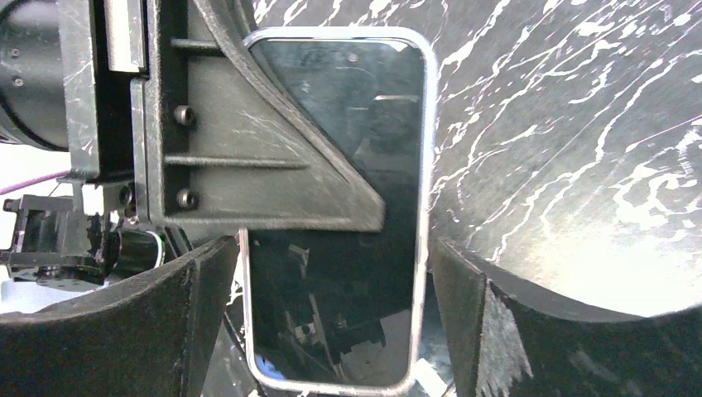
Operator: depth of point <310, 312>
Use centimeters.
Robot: Estimated at 15.1 centimeters.
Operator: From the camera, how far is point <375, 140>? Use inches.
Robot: Its depth is about 5.3 inches.
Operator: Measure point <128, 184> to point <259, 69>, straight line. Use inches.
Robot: roughly 2.3 inches
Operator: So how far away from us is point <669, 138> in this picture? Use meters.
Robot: I'd say 0.239 meters.
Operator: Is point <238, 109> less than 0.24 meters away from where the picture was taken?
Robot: Yes.
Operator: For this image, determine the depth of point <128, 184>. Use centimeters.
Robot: 11.9 centimeters.
